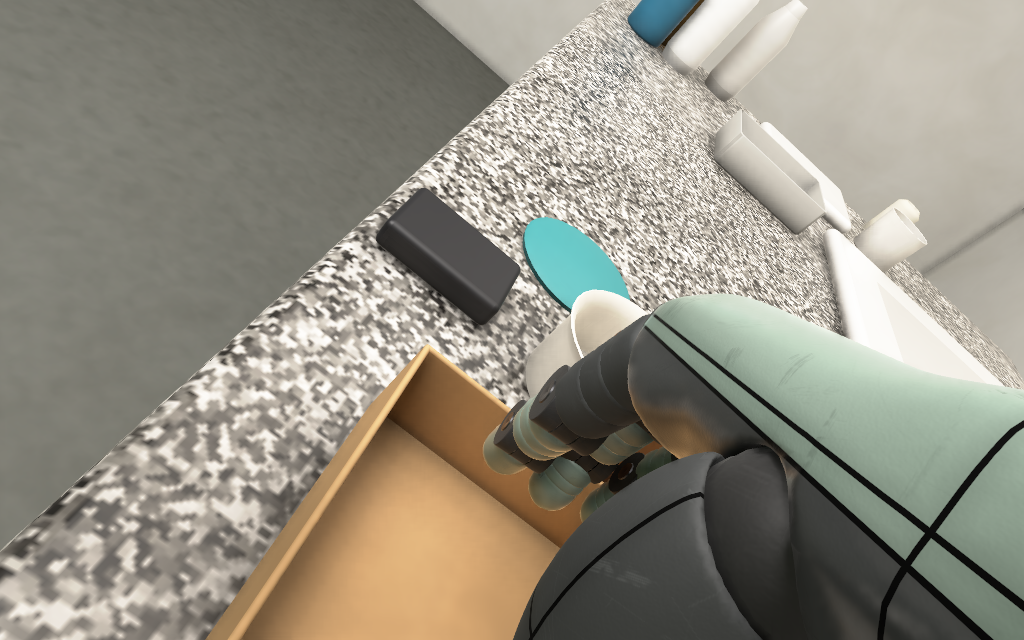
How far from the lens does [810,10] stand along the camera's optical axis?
103.14 inches

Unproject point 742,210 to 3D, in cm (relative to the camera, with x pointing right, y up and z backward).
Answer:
(32.2, 15.3, -93.3)

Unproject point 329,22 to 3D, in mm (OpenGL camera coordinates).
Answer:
(-669, 1091, -2447)

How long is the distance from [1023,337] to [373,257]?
2696mm

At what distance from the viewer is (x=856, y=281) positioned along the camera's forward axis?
965 millimetres

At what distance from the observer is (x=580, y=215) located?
2.028 ft

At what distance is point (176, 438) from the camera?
0.898 ft

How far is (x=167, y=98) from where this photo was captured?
1.717 meters

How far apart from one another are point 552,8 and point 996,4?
167.0 cm

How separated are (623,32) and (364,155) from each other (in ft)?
3.819

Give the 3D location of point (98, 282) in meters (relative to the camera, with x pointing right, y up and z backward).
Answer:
(-0.809, 0.073, -1.306)

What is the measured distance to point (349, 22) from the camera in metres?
2.539

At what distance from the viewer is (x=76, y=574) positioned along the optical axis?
22.6 cm

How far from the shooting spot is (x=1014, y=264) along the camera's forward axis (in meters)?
2.614

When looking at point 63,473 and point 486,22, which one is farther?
point 486,22

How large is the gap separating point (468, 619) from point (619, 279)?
1.156 feet

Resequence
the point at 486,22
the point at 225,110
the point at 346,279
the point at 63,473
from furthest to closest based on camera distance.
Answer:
the point at 486,22
the point at 225,110
the point at 63,473
the point at 346,279

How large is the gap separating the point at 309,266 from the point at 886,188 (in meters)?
2.496

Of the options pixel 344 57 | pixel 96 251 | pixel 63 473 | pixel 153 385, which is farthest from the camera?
pixel 344 57

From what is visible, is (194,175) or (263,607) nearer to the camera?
(263,607)

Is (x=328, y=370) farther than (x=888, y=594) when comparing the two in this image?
Yes

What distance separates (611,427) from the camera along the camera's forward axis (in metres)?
0.181

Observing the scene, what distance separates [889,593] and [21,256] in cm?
152.3
